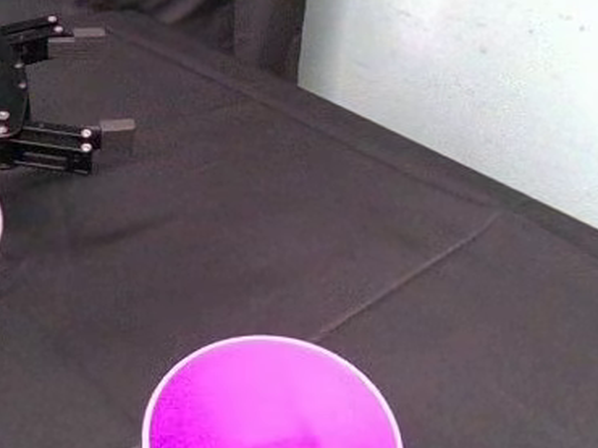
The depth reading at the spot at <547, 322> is 392 millimeters.
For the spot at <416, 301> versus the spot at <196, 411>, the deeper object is the spot at <416, 301>.
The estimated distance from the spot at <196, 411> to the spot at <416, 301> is 247 millimeters.
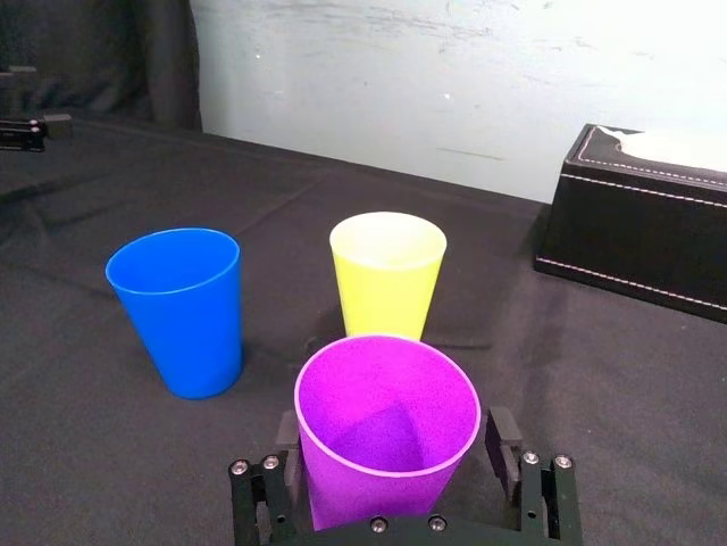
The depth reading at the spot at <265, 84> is 915 millimeters.
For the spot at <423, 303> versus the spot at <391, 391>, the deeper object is the spot at <423, 303>.
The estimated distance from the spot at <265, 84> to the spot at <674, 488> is 934 millimeters.
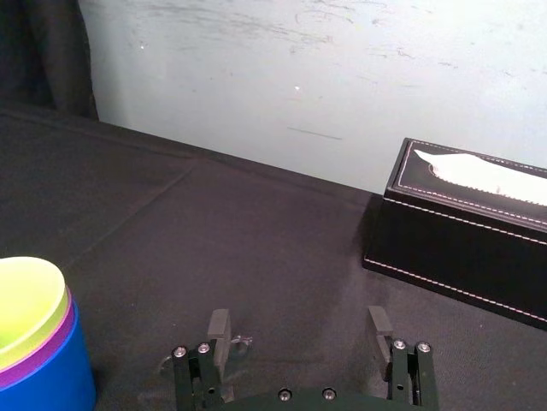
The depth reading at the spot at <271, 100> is 740 millimeters.
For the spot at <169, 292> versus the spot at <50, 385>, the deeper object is the spot at <169, 292>.
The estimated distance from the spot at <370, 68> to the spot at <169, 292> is 540 millimeters.
